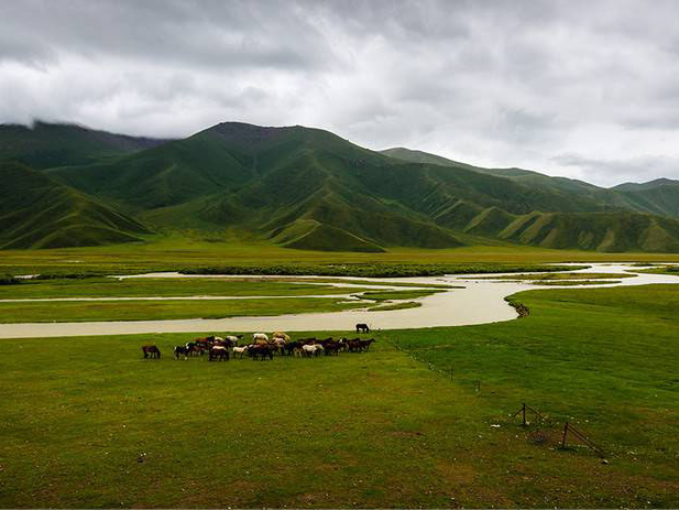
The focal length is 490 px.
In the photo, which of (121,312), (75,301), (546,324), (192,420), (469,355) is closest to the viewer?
(192,420)

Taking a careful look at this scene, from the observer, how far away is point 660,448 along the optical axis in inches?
648

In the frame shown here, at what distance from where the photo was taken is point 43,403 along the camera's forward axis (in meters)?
22.0

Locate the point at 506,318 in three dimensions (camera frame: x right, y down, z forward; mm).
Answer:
(18174, 6973, 52538)

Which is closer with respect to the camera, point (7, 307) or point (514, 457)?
point (514, 457)

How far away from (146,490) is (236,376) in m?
14.0

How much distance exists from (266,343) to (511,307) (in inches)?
1543

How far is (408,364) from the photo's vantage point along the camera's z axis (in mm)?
30530

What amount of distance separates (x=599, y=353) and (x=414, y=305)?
34542mm

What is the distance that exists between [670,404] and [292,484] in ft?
57.6

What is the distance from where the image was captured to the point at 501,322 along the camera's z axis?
4879 centimetres

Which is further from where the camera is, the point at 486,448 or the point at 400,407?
the point at 400,407

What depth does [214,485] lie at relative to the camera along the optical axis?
46.2 feet

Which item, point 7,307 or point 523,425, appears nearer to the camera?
point 523,425

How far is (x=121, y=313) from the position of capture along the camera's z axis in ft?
191

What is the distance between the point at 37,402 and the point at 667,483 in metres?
24.3

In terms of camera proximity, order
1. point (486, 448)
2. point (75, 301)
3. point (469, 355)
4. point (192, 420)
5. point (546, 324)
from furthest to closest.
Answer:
point (75, 301)
point (546, 324)
point (469, 355)
point (192, 420)
point (486, 448)

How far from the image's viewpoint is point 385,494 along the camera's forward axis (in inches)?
531

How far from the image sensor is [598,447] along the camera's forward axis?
54.3 feet

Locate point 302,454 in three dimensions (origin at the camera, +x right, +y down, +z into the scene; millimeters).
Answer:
(-1218, 6564, 16157)

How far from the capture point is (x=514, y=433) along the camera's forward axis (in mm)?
17900

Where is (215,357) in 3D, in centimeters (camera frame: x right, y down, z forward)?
(-825, 684, 3293)

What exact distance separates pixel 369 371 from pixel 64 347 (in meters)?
23.1
